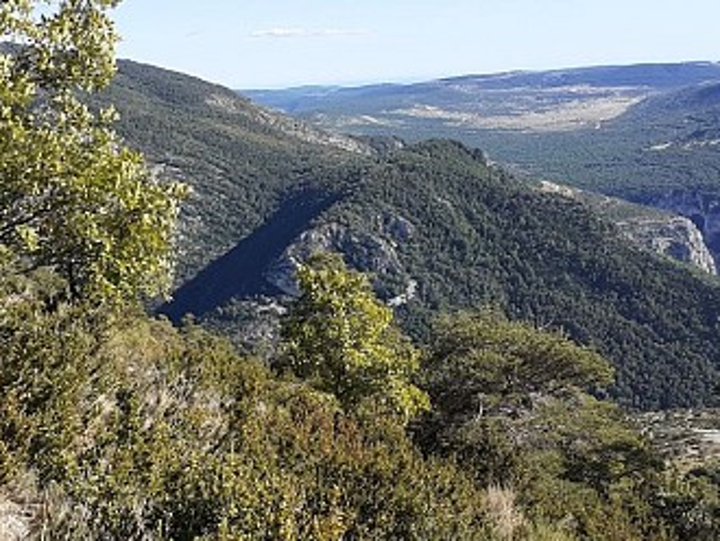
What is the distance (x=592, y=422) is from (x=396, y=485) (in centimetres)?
2873

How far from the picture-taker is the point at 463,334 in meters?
34.3

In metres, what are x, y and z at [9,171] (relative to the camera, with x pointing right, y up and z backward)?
(-3.42, 0.97, -7.65)

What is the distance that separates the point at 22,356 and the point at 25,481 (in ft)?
3.97

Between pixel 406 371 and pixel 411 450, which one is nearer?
pixel 411 450

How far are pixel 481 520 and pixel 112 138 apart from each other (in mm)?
5688

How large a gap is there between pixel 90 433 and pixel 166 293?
263 centimetres

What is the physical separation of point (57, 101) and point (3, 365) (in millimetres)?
3559

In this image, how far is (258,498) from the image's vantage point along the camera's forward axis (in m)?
4.42

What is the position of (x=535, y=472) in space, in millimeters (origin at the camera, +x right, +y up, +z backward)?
(3115, -3612, -15095)

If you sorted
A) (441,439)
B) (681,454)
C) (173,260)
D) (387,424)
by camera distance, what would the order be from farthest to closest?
(681,454) > (441,439) > (387,424) > (173,260)

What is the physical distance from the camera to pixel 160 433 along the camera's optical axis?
5.53 meters

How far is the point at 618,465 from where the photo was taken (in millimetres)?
32798

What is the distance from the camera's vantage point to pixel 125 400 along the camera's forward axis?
572 cm

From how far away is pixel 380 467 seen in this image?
25.8 feet

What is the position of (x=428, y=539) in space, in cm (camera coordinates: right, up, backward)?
(55, -221, -686)

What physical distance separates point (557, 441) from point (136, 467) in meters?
29.0

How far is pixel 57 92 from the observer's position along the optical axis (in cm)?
869

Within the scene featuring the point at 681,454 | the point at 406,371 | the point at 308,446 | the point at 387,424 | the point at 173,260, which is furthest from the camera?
the point at 681,454

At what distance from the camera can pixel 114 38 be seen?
8.81 m

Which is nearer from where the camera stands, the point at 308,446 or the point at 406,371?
the point at 308,446

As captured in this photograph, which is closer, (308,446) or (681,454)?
(308,446)

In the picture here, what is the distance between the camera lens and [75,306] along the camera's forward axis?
324 inches
